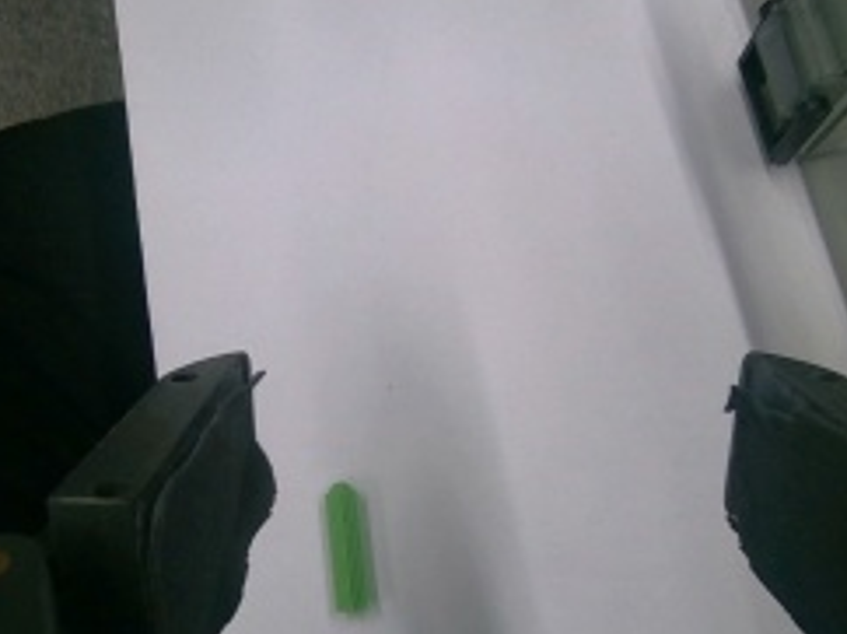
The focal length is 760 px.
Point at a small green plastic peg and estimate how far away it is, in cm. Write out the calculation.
Pixel: (351, 548)
Edges: (343, 481), (354, 613)
Size in the image = √((354 − 343)² + (613 − 481)²) = 132 px
Actual size ≈ 2.6 cm
Depth = focal length × actual size / size in the image = 760 × 2.6 / 132 = 15.0 cm
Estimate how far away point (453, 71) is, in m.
0.18
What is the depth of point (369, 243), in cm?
17.2
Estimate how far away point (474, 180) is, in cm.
17.5
